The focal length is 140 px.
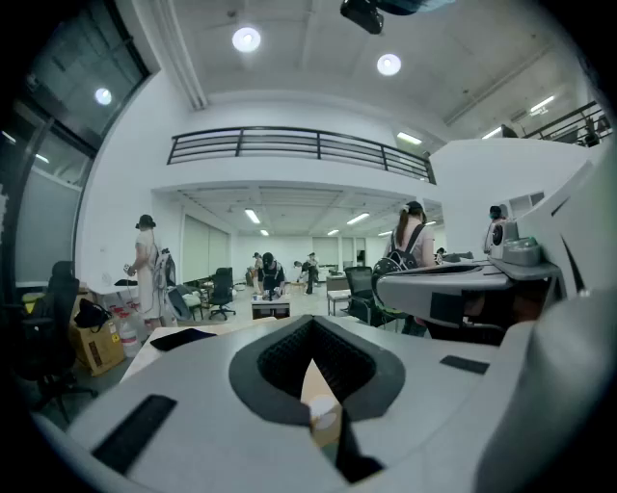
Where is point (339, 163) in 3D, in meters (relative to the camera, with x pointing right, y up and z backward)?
(0.511, 1.460, -2.394)

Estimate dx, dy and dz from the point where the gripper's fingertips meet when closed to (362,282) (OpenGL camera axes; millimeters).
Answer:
(655, -450, -1709)

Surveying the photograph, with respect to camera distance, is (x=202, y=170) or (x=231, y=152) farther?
(x=231, y=152)

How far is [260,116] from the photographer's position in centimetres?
240.4

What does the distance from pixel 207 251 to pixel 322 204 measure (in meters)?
4.050

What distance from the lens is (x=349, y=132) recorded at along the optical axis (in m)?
2.735

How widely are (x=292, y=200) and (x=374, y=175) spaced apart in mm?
2036

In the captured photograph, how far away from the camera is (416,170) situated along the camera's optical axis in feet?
9.950

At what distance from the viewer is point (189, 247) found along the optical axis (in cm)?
329.6

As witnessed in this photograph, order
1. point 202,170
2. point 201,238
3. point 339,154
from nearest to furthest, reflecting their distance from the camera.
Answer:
point 202,170 < point 339,154 < point 201,238

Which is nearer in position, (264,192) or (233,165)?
(233,165)

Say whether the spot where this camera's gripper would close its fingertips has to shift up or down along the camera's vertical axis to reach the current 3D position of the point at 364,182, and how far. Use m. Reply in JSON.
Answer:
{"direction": "up", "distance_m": 1.201}

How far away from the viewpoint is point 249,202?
3.571m

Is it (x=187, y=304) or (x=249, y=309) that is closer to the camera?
(x=187, y=304)

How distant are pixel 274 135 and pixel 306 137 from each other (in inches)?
24.24

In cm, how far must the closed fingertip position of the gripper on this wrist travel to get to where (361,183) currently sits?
278.7

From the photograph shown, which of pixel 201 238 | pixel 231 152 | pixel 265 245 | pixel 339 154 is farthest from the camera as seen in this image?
pixel 265 245

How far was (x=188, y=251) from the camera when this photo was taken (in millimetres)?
3245

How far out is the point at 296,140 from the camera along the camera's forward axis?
8.061 feet

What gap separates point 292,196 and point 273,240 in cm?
265.8

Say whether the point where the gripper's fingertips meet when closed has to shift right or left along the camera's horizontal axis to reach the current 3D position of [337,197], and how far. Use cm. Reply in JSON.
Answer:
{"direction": "right", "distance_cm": 64.0}

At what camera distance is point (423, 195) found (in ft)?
9.158

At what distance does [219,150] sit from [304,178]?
173.9cm

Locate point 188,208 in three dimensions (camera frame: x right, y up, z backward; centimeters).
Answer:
(-312.0, 91.4, -300.8)

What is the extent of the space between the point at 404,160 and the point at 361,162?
1.335 metres

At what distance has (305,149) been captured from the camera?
8.167 feet

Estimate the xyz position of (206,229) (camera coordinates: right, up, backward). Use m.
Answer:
(-3.503, 0.493, -4.271)
